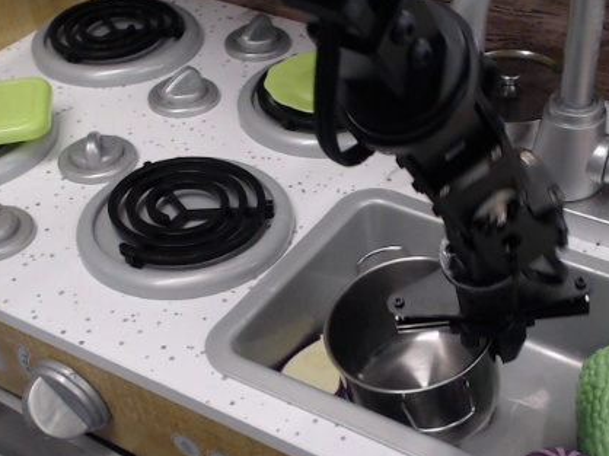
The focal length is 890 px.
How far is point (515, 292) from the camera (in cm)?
43.3
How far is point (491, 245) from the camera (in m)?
0.36
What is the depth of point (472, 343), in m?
0.48
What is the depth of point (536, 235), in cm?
37.3
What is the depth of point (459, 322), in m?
0.46
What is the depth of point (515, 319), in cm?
46.0
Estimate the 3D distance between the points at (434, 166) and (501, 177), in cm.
3.0
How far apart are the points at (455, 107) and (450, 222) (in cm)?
6.9
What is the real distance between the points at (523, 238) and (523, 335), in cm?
11.6
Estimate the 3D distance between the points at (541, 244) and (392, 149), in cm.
12.4
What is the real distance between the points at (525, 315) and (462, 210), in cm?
13.7
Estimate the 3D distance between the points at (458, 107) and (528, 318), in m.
0.20
